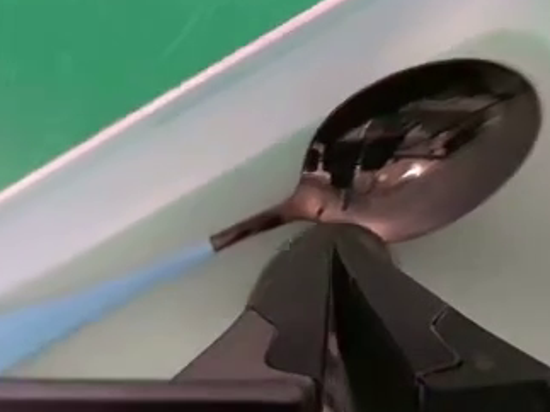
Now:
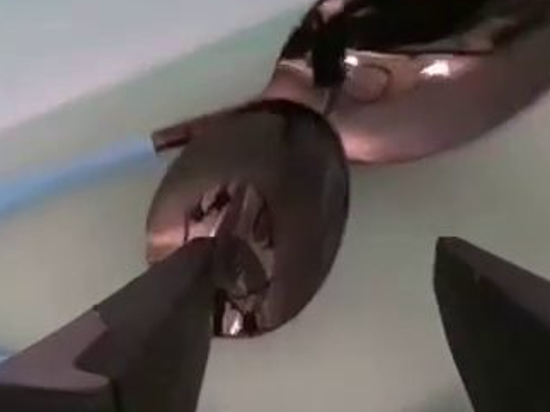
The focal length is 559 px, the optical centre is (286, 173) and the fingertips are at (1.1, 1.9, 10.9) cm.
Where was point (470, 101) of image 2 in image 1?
[447, 189]
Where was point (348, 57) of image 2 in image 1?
[351, 165]
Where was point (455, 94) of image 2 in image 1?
[432, 186]
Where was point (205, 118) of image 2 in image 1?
[252, 219]
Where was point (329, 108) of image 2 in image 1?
[346, 204]
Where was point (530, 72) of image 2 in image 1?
[494, 162]
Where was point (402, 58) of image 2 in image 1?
[389, 163]
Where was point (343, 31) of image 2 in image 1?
[342, 147]
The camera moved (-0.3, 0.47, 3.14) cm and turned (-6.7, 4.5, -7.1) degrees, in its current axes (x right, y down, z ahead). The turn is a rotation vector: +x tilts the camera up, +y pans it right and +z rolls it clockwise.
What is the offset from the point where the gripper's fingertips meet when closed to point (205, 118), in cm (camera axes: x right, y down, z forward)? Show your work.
Same point in image 1: (252, 219)
Lens distortion: small
Corrected for the turn = (252, 219) rotated by (6.7, -4.5, 7.1) degrees = (206, 146)
Parallax in y = 146 - 118 = 28 px
Pixels from centre = 146 - 173 = -27 px
Depth = (focal length × move down - pixels from centre × move ahead) / parallax = (559 × 0.47 - (-27) × 3.14) / 28 = (262.73 - (-84.78)) / 28 = 347.51 / 28 = 12.4 cm
Right of the camera = (x - centre x) × depth / focal length = (205 - 286) × 12.4 / 559 = -1.8 cm
Down from the camera = (y - centre y) × depth / focal length = (118 - 173) × 12.4 / 559 = -1.2 cm
Offset = (right, down, depth) - fingertips = (-1.8, -1.2, 12.4) - (1.1, 1.9, 10.9) = (-2.9, -3.1, 1.5) cm
Between the fingers? no
